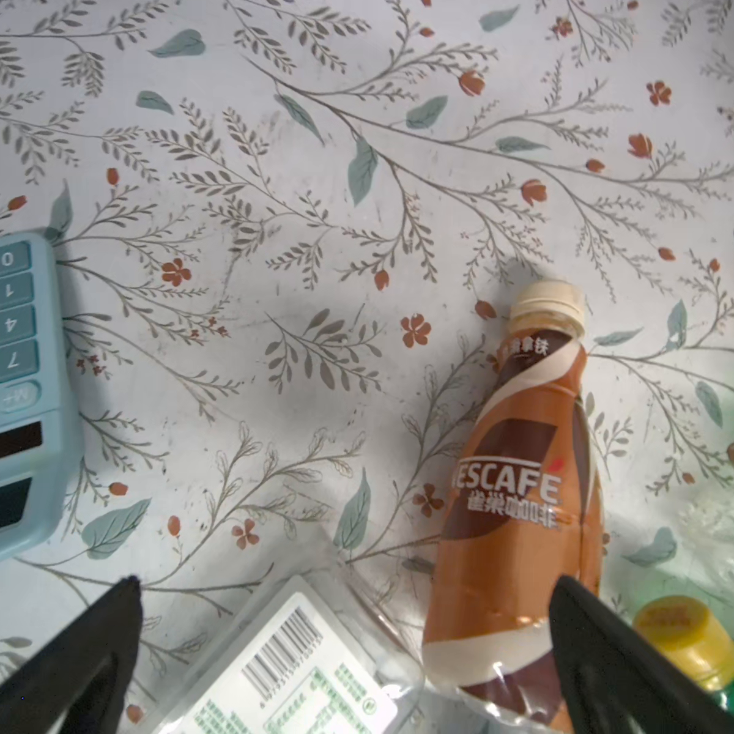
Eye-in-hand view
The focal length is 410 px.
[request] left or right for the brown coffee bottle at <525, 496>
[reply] right
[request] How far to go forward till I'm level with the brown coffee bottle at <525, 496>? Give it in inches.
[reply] 2
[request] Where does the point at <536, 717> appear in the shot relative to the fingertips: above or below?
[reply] below
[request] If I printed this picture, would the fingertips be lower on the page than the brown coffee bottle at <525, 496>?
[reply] yes
